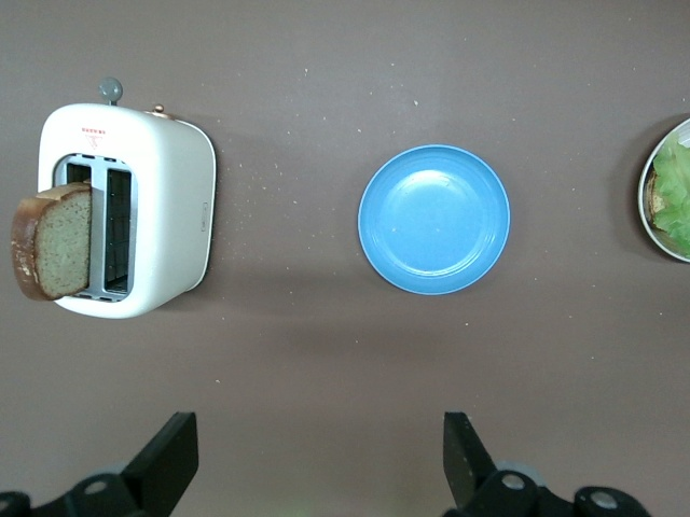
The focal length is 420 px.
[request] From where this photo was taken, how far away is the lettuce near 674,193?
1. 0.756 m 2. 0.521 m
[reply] 2
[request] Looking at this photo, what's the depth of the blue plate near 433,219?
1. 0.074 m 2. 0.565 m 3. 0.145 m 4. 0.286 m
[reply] 2
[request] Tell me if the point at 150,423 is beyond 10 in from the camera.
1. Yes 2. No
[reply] 1
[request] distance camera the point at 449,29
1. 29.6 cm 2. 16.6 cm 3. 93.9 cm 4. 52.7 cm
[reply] 4
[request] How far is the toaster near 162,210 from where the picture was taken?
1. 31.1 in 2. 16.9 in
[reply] 2
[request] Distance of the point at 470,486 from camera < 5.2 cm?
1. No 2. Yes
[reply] 1
